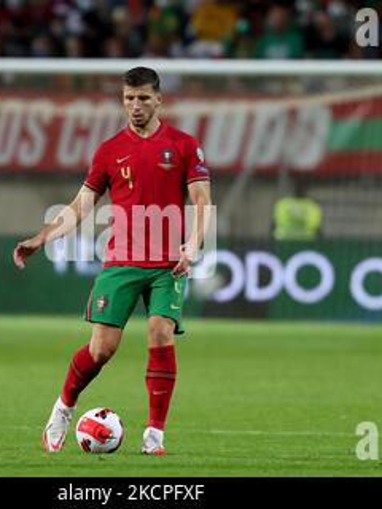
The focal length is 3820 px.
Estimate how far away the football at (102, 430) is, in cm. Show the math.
Edge pixels: (75, 430), (123, 430)
Real size ≈ 24.8 cm
Size in the image = 123 - 75 = 48 px
Depth = focal length * real size / size in the image = 3820 * 24.8 / 48 = 1973.7 cm
